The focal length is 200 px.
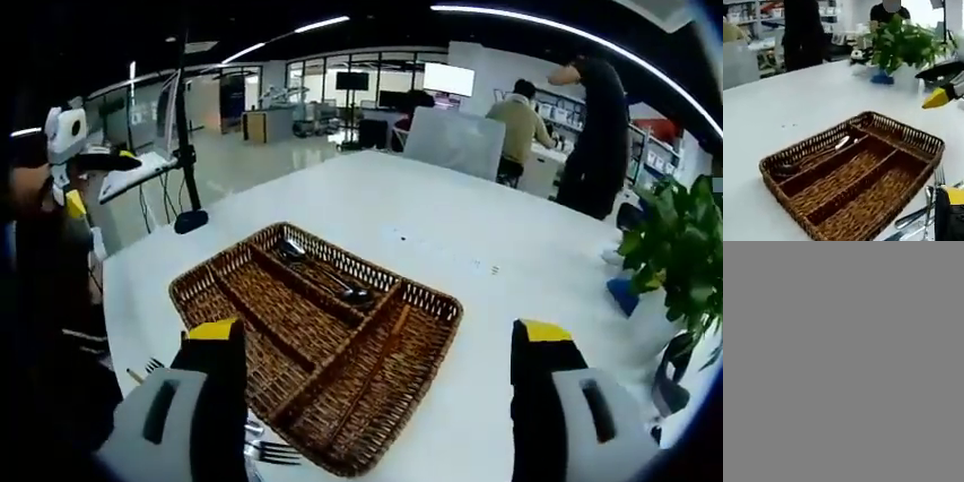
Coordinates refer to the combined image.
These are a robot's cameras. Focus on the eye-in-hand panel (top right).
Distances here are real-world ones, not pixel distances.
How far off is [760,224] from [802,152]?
200mm

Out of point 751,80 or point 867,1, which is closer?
point 751,80

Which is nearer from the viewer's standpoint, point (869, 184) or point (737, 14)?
point (869, 184)

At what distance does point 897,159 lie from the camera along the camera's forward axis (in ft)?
1.419

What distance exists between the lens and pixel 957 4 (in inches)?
157.32

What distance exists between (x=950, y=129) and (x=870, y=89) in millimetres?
420

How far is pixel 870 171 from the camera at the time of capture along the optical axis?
1.223ft

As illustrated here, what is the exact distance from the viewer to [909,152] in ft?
1.359

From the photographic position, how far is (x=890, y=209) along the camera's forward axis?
285 millimetres

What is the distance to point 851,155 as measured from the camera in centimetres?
45.9

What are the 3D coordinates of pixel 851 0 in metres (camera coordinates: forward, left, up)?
(5.866, -0.405, 3.966)

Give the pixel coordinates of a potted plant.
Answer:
(902,44)

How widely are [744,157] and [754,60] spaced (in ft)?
2.742

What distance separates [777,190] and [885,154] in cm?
25.1

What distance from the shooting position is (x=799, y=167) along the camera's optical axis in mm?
430

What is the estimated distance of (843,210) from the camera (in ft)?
1.111

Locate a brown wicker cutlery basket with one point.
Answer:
(768, 170)

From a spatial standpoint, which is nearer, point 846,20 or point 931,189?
point 931,189

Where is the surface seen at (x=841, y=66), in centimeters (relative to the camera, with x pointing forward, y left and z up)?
(131.0, 0.8, 36.0)
